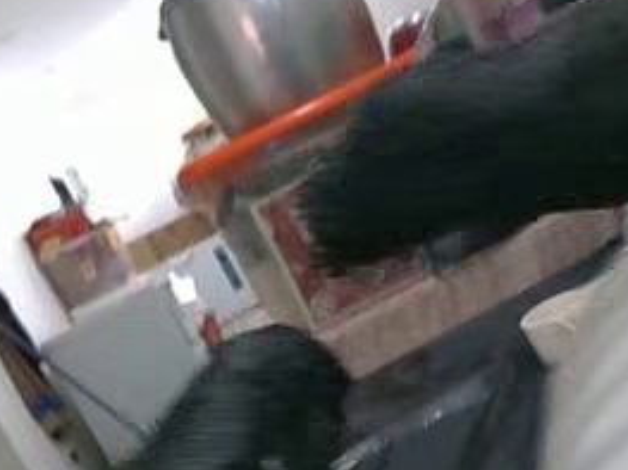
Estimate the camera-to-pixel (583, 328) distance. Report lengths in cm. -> 8.5cm
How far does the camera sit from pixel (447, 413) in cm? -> 73.6cm
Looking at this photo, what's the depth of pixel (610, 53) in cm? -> 8.2cm
